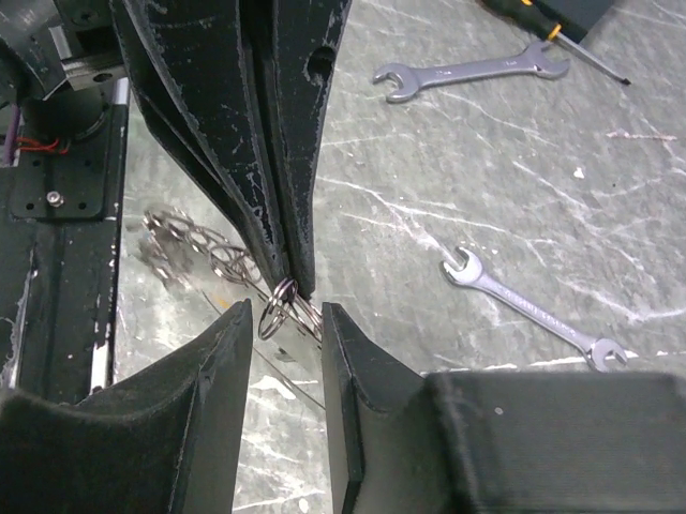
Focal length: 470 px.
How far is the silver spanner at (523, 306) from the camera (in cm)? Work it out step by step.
True span ≈ 14.0 cm
Opposite edges: (462, 268), (606, 357)
Span in the image = √((606 - 462)² + (357 - 268)²) = 169 px
Distance from the camera = focal length × true span / span in the image = 470 × 14.0 / 169 = 38.9 cm
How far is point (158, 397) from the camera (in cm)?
7.4
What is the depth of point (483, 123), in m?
0.467
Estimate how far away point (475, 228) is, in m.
0.421
